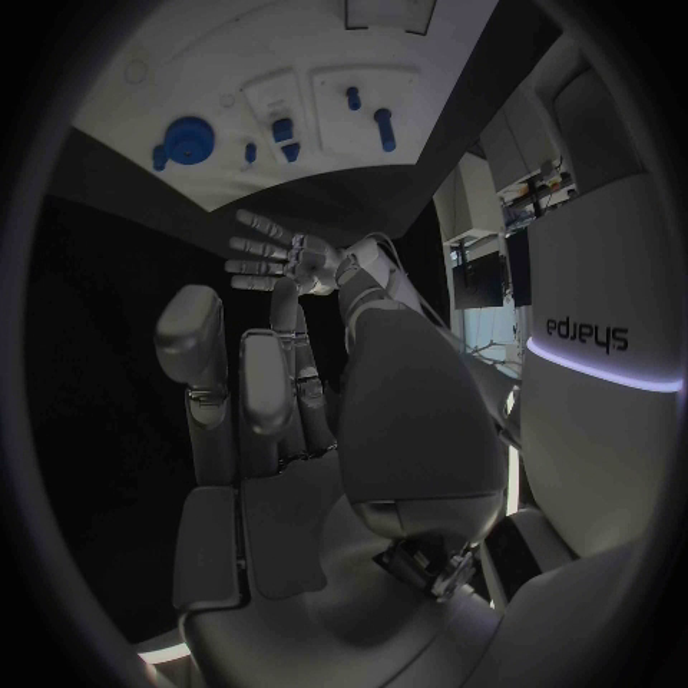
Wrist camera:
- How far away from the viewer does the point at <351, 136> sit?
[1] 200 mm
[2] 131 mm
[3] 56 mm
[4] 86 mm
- 1
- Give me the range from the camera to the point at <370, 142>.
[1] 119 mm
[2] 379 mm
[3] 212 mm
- 3
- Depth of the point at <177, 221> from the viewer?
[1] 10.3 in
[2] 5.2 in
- 1
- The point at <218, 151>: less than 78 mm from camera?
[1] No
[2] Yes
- 1
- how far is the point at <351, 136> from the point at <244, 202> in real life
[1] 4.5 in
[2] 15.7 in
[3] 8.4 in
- 3
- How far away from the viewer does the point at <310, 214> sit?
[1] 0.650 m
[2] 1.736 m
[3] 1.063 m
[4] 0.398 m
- 4
